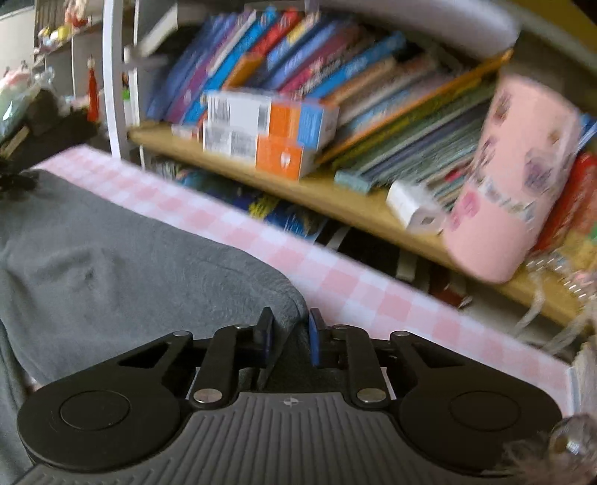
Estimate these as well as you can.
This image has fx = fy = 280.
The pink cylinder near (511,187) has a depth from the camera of 5.6 in.
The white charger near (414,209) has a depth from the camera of 8.5 in.
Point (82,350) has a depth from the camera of 5.0 in.
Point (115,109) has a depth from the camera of 13.2 in.
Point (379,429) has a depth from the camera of 1.7 in.
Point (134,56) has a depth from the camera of 12.1 in.
